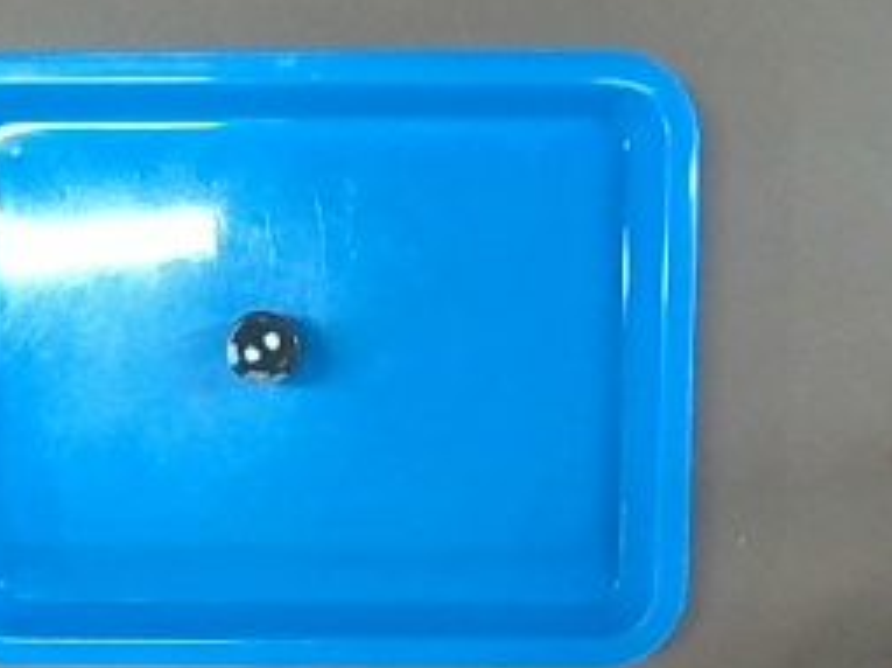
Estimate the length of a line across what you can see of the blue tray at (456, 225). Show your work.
Actual span ≈ 26.3 cm
Opposite edges: (306, 54), (306, 666)
Span in pixels = 666 − 54 = 612 px
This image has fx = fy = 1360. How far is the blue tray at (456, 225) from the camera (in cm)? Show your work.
Distance = focal length × actual span / span in pixels = 1360 × 26.3 / 612 = 58.4 cm
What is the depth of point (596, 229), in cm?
60.5
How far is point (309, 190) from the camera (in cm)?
60.2
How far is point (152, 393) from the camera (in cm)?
61.4
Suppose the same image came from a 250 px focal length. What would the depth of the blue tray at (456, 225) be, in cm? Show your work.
Distance = focal length × actual span / span in pixels = 250 × 26.3 / 612 = 10.7 cm
